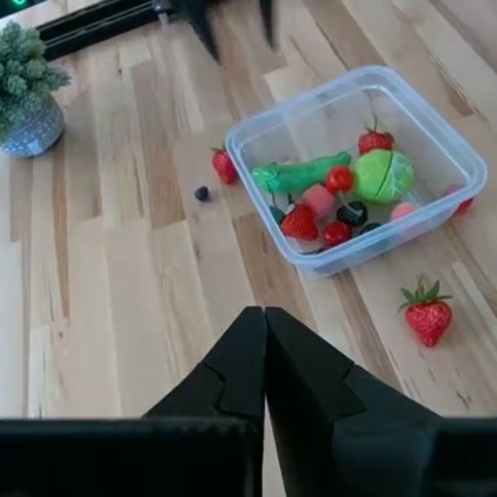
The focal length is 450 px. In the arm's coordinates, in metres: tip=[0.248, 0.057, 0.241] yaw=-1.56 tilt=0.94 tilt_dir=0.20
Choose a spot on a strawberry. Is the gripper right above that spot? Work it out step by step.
Strawberry: at (425, 311)
Spot straight below the gripper: (335, 465)
Gap right in the image ≈ 0.079 m
Gap up in the image ≈ 0.099 m
Image right, in the arm's axes = (cos(yaw), sin(yaw)) = (cos(-1.56), sin(-1.56)) = (0.011, -1.000)
Image up, in the arm's axes = (-sin(yaw), cos(yaw)) = (1.000, 0.011)
Move = gap right * image right + gap up * image up = 0.079 * (0.011, -1.000) + 0.099 * (1.000, 0.011) = (0.100, -0.078) m
Goal = tip + move = (0.248, 0.057) + (0.100, -0.078) = (0.348, -0.021) m
Length of the move = sqrt(0.100^2 + (-0.078)^2) = 0.127 m
Lined up (within 0.02 m)? 0.127 >= 0.02, so no
